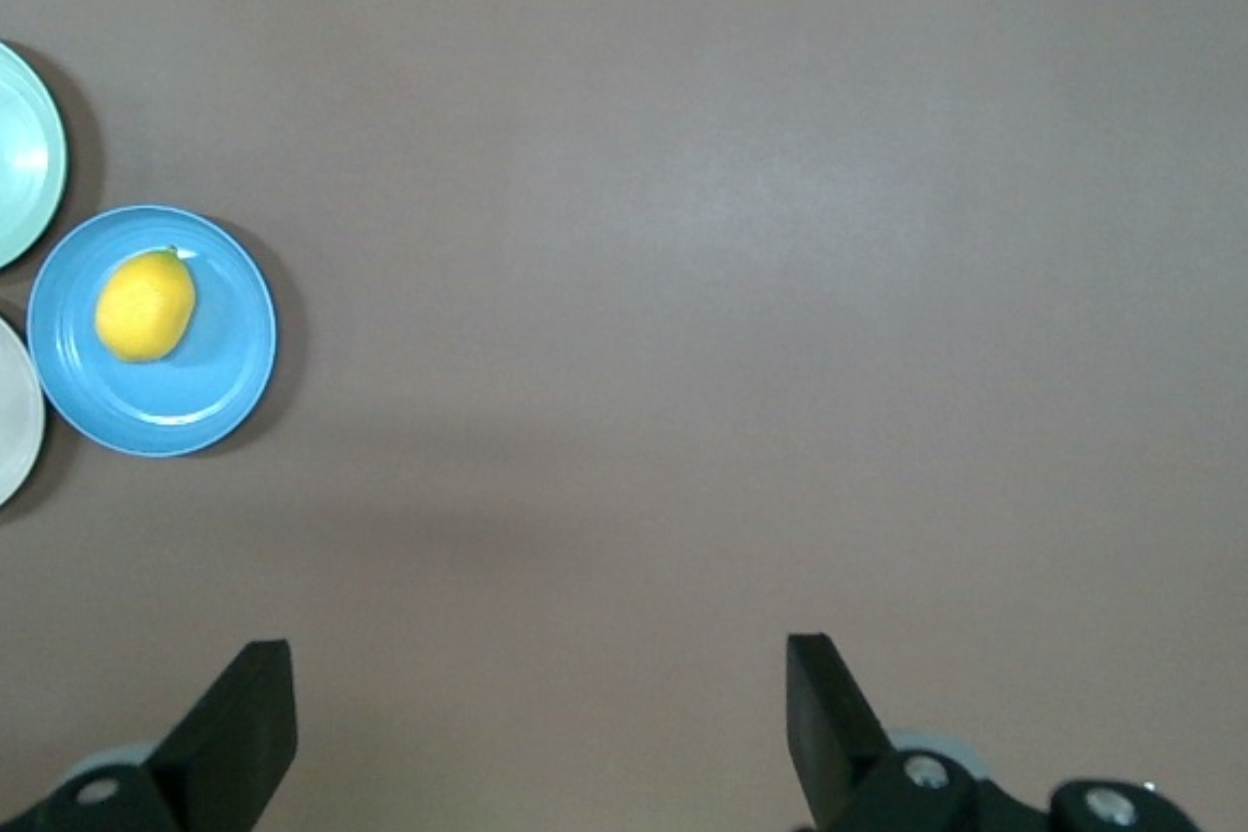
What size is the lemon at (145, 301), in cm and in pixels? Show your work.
Real span: about 8.1 cm
Endpoints: (145, 252), (145, 360)
Span in the image = 360 - 252 = 108 px
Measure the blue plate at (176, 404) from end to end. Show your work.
Real span: about 19.6 cm
Endpoints: (151, 206), (151, 456)
Span in the image = 456 - 206 = 250 px
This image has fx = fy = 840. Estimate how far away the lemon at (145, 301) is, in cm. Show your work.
Distance from the camera = focal length * real span / span in the image = 840 * 8.1 / 108 = 63.0 cm
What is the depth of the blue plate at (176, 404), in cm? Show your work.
Distance from the camera = focal length * real span / span in the image = 840 * 19.6 / 250 = 65.9 cm
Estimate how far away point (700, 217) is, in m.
0.661
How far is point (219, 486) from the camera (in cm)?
68.0
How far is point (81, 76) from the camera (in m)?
0.662
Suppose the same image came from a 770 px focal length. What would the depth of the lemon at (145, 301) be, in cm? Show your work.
Distance from the camera = focal length * real span / span in the image = 770 * 8.1 / 108 = 57.8 cm
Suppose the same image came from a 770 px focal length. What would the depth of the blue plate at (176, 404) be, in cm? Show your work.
Distance from the camera = focal length * real span / span in the image = 770 * 19.6 / 250 = 60.4 cm
